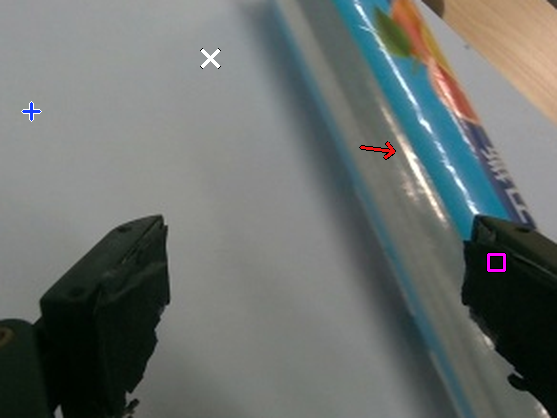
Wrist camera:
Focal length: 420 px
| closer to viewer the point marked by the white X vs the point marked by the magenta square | The point marked by the magenta square. |
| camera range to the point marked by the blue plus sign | 0.202 m. |
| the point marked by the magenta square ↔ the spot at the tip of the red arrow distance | 0.099 m. |
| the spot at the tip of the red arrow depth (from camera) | 0.178 m. |
